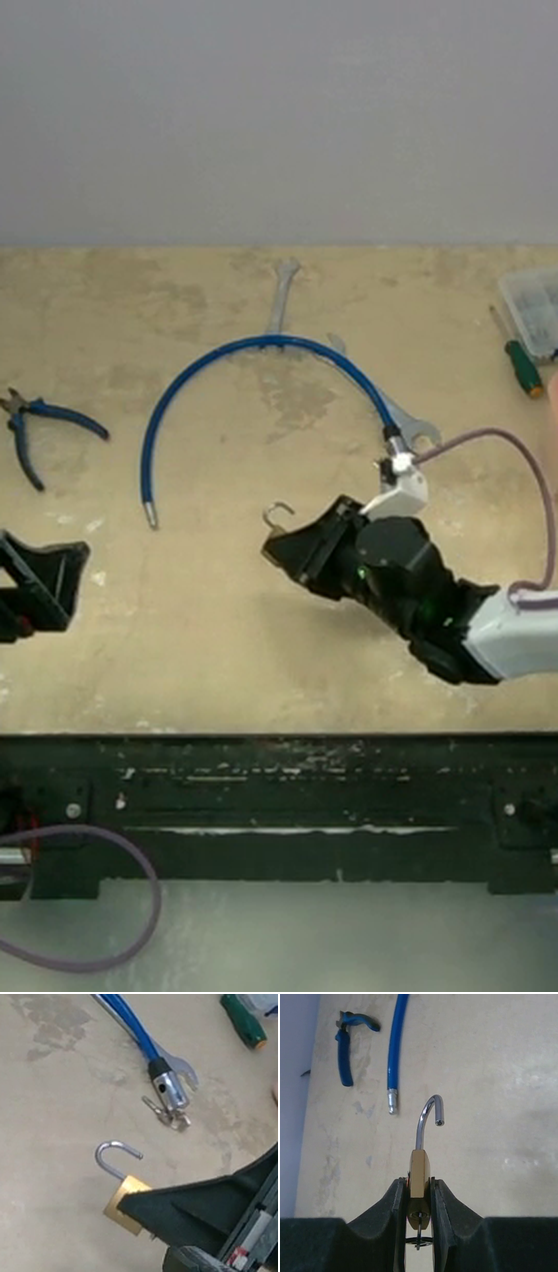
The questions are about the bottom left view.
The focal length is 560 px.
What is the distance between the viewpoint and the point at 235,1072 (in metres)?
0.735

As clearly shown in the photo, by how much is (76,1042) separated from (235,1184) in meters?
0.268

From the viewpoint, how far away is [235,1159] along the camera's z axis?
2.138 feet

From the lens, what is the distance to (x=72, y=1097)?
0.551 m

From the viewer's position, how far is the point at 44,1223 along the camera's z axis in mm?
461

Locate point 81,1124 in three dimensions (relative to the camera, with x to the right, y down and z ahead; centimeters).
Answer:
(-5.7, -0.8, 54.0)

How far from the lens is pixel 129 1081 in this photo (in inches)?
24.06

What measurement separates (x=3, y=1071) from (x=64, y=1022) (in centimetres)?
11.1

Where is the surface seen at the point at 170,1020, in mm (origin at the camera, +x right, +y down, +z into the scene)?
(35, -136, 711)

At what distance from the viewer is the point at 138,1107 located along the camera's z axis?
1.969 ft

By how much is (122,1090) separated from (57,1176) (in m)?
0.143

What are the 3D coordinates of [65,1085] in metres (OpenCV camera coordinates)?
(-0.074, -0.047, 0.552)

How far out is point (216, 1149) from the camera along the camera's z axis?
640mm

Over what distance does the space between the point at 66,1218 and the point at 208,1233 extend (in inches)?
5.42

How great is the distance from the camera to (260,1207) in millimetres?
386

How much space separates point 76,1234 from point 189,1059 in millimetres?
301

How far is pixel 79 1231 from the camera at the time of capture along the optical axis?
1.574 ft
